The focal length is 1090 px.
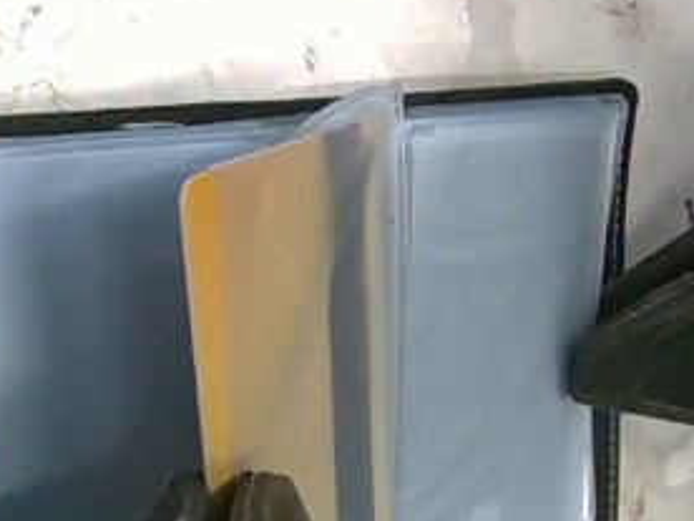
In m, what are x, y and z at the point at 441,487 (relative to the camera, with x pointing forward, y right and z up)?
(0.201, 0.017, -0.042)

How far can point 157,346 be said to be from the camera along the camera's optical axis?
163 millimetres

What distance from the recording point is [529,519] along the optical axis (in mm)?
219

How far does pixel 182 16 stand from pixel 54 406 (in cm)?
6.4

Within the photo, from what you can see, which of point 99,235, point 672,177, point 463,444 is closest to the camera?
point 99,235

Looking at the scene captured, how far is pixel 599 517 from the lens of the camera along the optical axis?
24.2 centimetres

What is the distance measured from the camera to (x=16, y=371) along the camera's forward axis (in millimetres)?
148

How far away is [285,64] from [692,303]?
85 mm

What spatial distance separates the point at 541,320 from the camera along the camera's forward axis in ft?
0.69

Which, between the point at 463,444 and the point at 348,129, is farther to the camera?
the point at 463,444

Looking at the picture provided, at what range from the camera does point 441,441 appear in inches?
7.84

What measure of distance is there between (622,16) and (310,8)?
8.1 centimetres

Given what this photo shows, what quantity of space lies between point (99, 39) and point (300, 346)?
5.6cm

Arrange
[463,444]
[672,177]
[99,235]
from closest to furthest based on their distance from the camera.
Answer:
[99,235], [463,444], [672,177]

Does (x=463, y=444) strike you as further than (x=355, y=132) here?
Yes

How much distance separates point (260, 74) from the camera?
0.18 metres

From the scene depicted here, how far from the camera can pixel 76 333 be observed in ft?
0.50

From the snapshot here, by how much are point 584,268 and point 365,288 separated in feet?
0.21

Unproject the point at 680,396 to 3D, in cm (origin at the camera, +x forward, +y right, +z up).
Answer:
(20.9, 6.3, -2.6)

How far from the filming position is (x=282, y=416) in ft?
0.50

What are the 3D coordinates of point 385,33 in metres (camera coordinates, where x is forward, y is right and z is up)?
(0.199, 0.007, 0.040)

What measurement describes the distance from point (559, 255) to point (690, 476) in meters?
0.09
